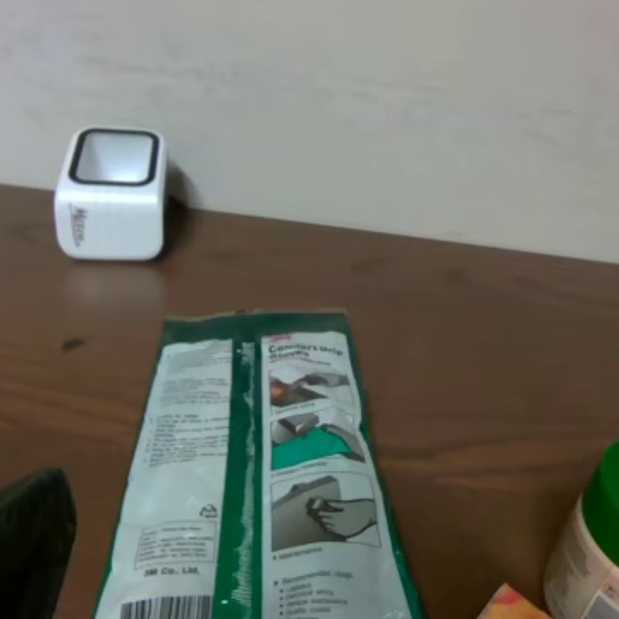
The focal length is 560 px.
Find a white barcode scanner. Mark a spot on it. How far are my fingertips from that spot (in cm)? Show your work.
Where the fingertips would meet: pixel (344, 511), depth ≈ 9.5 cm
White barcode scanner: pixel (107, 200), depth ≈ 47.3 cm
Ahead = object depth - fingertip depth = 47.3 - 9.5 = 37.8 cm
Right of the fingertips ≈ -20.2 cm
Down from the fingertips ≈ -12.5 cm
Straight-line distance = sqrt(ahead^2 + right^2 + down^2) = sqrt(37.8^2 + (-20.2)^2 + (-12.5)^2) = 44.6 cm
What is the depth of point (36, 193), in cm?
61.0
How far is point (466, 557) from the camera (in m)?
0.281
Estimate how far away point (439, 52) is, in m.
0.530
